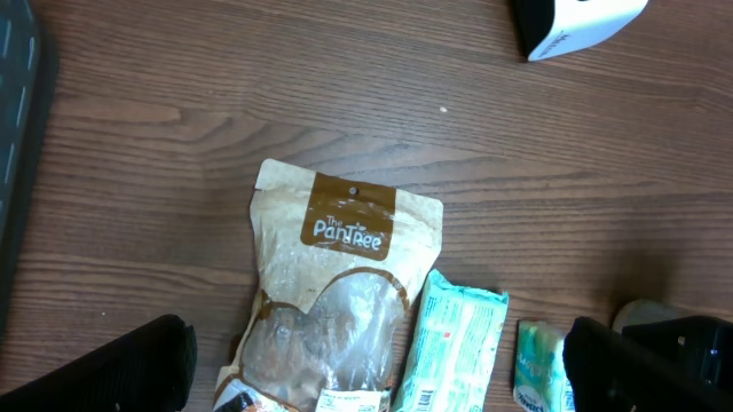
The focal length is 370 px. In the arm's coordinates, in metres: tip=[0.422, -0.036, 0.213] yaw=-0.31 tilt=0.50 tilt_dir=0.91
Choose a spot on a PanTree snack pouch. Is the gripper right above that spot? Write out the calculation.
PanTree snack pouch: at (349, 234)
Spot straight below the gripper: (320, 254)
Offset right in the picture ≈ 0.023 m
Offset up in the picture ≈ 0.015 m
Picture right, in the arm's axes = (cos(yaw), sin(yaw)) = (cos(-0.31), sin(-0.31)) = (0.952, -0.305)
Picture up, in the arm's axes = (-sin(yaw), cos(yaw)) = (0.305, 0.952)
Move = offset right * picture right + offset up * picture up = 0.023 * (0.952, -0.305) + 0.015 * (0.305, 0.952) = (0.026, 0.007) m
Goal = tip + move = (0.422, -0.036) + (0.026, 0.007) = (0.448, -0.029) m
Distance to move = sqrt(0.026^2 + 0.007^2) = 0.027 m
Lined up (within 0.02 m)? 0.027 >= 0.02, so no
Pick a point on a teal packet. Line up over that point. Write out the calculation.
Teal packet: at (462, 316)
Spot straight below the gripper: (320, 254)
Offset right in the picture ≈ 0.116 m
Offset up in the picture ≈ -0.053 m
Picture right, in the arm's axes = (cos(yaw), sin(yaw)) = (cos(-0.31), sin(-0.31)) = (0.952, -0.305)
Picture up, in the arm's axes = (-sin(yaw), cos(yaw)) = (0.305, 0.952)
Move = offset right * picture right + offset up * picture up = 0.116 * (0.952, -0.305) + (-0.053) * (0.305, 0.952) = (0.094, -0.086) m
Goal = tip + move = (0.422, -0.036) + (0.094, -0.086) = (0.516, -0.122) m
Distance to move = sqrt(0.094^2 + (-0.086)^2) = 0.127 m
Lined up before the move (within 0.02 m)? 0.127 >= 0.02, so no
